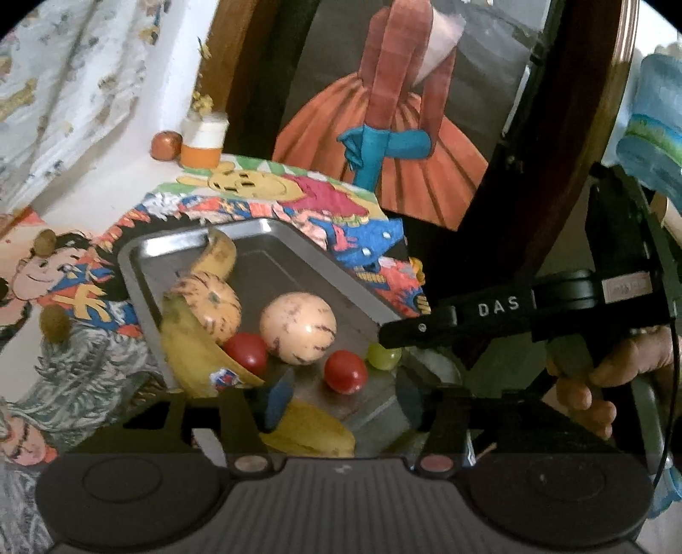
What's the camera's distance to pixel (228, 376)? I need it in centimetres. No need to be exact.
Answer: About 16 cm from the camera.
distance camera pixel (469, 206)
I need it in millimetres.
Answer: 894 mm from the camera.
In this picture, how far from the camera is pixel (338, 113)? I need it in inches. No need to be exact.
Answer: Somewhere near 29 in.
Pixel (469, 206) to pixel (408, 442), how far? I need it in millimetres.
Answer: They're about 868 mm apart.
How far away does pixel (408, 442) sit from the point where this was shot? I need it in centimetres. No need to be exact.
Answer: Maybe 19 cm.
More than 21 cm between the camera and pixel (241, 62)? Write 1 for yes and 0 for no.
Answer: 1
